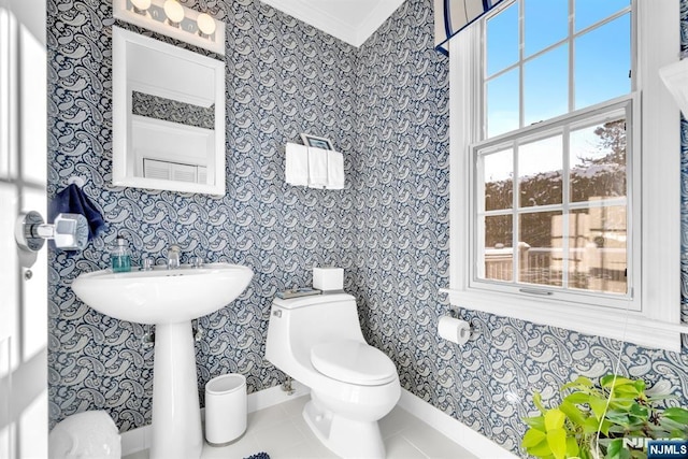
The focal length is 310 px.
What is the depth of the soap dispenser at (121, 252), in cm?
139.3
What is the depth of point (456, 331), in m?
1.453
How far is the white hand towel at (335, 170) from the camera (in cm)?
199.4
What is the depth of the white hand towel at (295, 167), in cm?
186.0
